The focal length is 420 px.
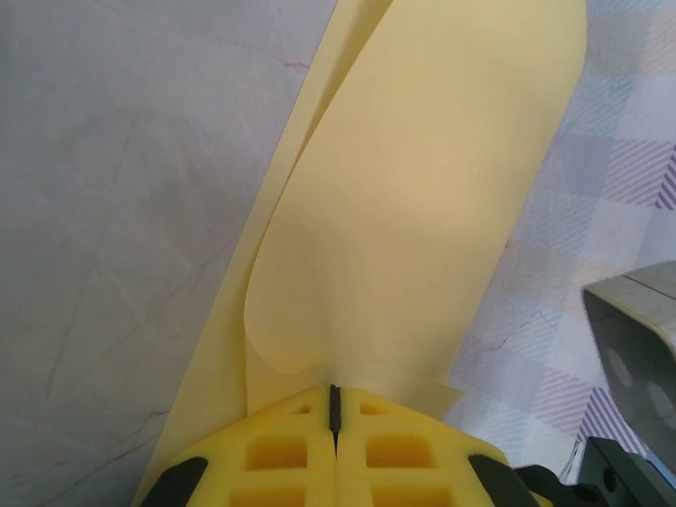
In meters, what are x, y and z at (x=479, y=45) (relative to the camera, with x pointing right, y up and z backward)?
(0.035, 0.050, -0.098)

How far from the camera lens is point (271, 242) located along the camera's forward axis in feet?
0.23

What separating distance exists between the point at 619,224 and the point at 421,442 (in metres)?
0.36

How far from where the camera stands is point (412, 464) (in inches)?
2.78

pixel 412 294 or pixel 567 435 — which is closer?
pixel 412 294

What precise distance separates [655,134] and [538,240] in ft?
0.89

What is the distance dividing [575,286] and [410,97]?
0.24 meters

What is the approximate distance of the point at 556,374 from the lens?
0.31 metres

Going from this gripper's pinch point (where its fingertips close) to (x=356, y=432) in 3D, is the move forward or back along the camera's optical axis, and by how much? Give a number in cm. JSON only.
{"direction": "back", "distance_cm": 2.4}

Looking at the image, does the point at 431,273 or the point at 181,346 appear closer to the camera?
the point at 181,346

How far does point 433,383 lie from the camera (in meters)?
0.13

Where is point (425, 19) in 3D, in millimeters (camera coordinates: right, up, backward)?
(18, 46, -81)

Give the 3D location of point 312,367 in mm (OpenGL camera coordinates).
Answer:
(-4, -23, -86)

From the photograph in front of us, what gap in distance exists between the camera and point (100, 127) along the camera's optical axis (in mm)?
47

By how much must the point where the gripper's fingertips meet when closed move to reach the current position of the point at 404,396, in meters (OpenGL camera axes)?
(0.020, -0.006, -0.028)

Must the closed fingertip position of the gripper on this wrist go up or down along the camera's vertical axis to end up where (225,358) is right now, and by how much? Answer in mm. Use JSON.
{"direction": "up", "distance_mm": 18}

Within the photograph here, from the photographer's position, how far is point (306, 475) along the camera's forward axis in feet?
0.19

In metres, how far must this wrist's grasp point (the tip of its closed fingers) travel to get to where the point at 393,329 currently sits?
0.03

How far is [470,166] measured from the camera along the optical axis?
110mm

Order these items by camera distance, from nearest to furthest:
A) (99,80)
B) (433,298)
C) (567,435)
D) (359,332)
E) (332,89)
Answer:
(99,80) → (332,89) → (359,332) → (433,298) → (567,435)

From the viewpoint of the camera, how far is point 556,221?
0.640ft

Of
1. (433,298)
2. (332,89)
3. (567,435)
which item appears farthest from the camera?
(567,435)

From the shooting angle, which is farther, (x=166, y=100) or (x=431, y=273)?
(x=431, y=273)

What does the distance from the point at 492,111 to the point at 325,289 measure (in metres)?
0.07

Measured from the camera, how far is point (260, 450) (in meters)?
0.07

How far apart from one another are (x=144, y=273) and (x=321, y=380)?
0.159ft

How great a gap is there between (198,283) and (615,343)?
0.331 feet
